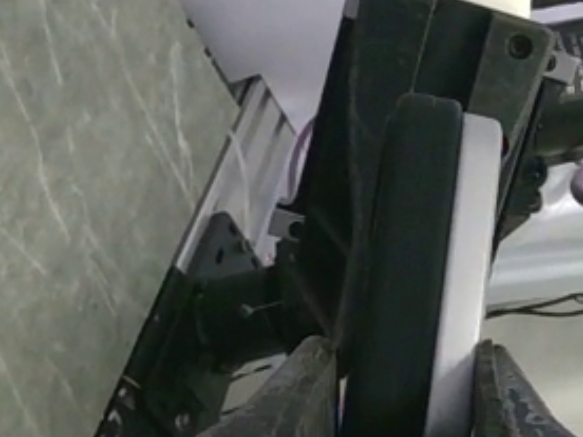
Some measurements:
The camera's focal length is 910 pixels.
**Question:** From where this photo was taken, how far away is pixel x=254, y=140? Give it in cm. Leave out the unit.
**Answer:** 83.0

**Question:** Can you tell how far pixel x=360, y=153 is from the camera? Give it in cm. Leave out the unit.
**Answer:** 27.3

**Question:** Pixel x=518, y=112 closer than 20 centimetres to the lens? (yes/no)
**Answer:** no

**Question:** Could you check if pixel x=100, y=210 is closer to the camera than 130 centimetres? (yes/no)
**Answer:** yes

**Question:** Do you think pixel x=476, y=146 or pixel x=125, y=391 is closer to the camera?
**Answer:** pixel x=476, y=146

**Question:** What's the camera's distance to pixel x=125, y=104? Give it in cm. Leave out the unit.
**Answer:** 67.0

